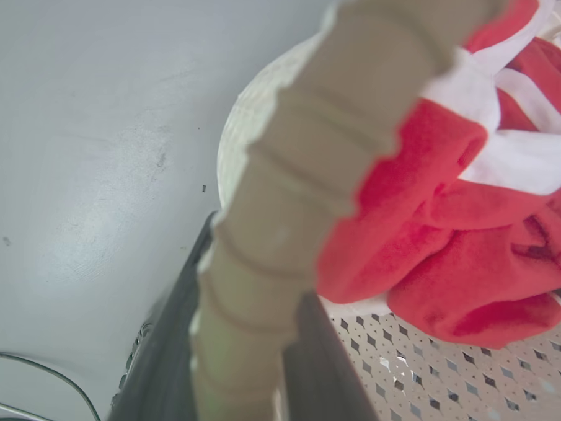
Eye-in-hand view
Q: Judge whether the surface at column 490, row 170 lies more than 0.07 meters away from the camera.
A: Yes.
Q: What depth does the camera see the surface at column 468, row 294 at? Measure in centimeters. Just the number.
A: 15.9
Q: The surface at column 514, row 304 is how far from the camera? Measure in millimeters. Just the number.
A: 179
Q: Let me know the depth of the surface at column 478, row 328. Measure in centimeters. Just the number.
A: 17.8
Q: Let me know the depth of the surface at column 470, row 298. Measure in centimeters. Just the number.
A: 16.0
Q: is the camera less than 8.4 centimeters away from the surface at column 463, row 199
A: No.
